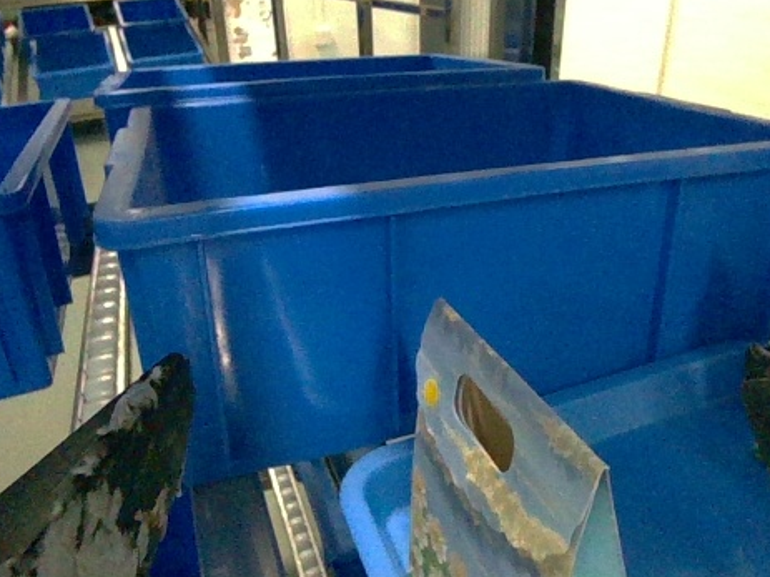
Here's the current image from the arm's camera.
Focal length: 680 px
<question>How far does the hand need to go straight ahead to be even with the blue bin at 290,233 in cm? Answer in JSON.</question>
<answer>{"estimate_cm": 20.9}</answer>
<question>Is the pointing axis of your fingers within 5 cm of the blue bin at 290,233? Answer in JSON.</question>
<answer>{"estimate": false}</answer>
